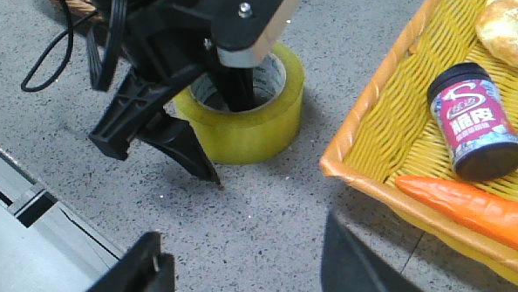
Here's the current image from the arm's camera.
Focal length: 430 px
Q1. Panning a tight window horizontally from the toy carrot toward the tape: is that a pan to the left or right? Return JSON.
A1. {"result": "left"}

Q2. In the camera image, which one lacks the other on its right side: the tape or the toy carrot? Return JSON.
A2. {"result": "the toy carrot"}

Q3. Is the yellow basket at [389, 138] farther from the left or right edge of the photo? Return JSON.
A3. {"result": "left"}

